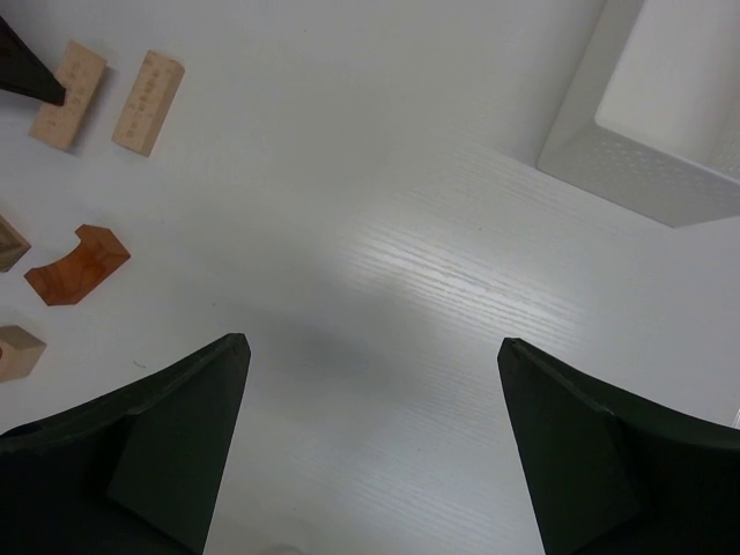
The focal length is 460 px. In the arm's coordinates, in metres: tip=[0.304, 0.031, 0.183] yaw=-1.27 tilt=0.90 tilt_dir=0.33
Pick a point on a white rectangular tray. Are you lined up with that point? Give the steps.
White rectangular tray: at (665, 110)
Where the gripper would land if it went straight down: (382, 321)
Error right in the picture ~ 0.218 m
Error up in the picture ~ 0.160 m
Picture right, in the arm's axes = (cos(yaw), sin(yaw)) = (cos(-1.27), sin(-1.27)) = (0.296, -0.955)
Picture up, in the arm's axes = (-sin(yaw), cos(yaw)) = (0.955, 0.296)
Move = error right * picture right + error up * picture up = 0.218 * (0.296, -0.955) + 0.160 * (0.955, 0.296) = (0.217, -0.161) m
New position = tip + move = (0.304, 0.031) + (0.217, -0.161) = (0.521, -0.130) m
Length of the move = sqrt(0.217**2 + (-0.161)**2) = 0.270 m
Lined up (within 0.02 m)? 0.270 >= 0.02, so no
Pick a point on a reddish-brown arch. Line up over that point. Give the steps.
Reddish-brown arch: at (76, 264)
Where the gripper would land if it went straight down: (382, 321)
Error right in the picture ~ -0.231 m
Error up in the picture ~ 0.044 m
Picture right, in the arm's axes = (cos(yaw), sin(yaw)) = (cos(-1.27), sin(-1.27)) = (0.296, -0.955)
Picture up, in the arm's axes = (-sin(yaw), cos(yaw)) = (0.955, 0.296)
Move = error right * picture right + error up * picture up = -0.231 * (0.296, -0.955) + 0.044 * (0.955, 0.296) = (-0.026, 0.234) m
New position = tip + move = (0.304, 0.031) + (-0.026, 0.234) = (0.278, 0.265) m
Length of the move = sqrt((-0.026)**2 + 0.234**2) = 0.235 m
Lined up before the move (within 0.02 m)? 0.235 >= 0.02, so no
